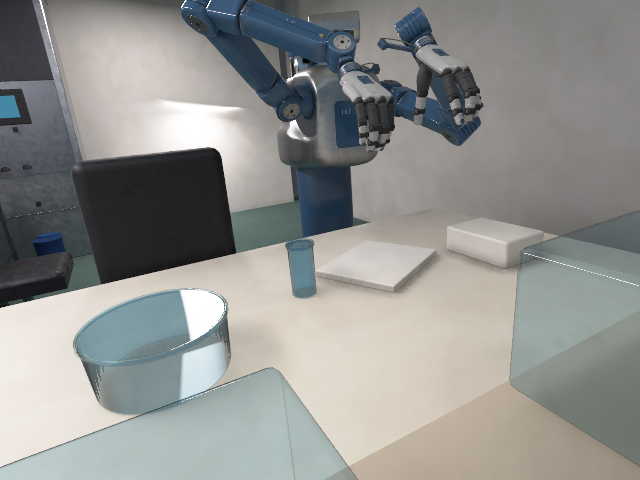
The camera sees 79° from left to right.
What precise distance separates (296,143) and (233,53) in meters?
0.523

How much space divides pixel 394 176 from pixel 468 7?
166.0cm

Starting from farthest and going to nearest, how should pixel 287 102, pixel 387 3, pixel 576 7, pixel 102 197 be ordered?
pixel 387 3, pixel 576 7, pixel 287 102, pixel 102 197

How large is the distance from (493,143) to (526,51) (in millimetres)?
650

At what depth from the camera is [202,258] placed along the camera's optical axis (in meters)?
1.383

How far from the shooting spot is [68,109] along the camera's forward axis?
4.025m

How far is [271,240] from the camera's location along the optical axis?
173.08 inches

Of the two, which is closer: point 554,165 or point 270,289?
point 270,289

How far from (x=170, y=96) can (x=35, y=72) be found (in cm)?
160.3

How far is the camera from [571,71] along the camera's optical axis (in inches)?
94.62

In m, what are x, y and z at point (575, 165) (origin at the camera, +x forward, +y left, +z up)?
(2.499, -1.642, 0.479)

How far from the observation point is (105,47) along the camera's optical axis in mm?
4724

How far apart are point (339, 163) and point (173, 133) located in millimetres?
4352

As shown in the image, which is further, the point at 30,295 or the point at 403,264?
the point at 30,295

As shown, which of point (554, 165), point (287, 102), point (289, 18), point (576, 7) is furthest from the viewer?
point (554, 165)

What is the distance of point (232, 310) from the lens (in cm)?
96.4

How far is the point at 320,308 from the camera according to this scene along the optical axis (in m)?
0.937

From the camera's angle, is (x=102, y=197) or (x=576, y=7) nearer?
(x=102, y=197)

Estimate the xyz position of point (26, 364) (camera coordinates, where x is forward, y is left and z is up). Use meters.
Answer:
(0.807, 0.609, -0.258)

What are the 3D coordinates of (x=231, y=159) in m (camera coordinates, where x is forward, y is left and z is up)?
(5.744, 1.307, 1.189)

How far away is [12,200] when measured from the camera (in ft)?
13.065

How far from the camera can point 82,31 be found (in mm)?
4585

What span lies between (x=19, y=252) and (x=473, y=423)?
501.3 centimetres
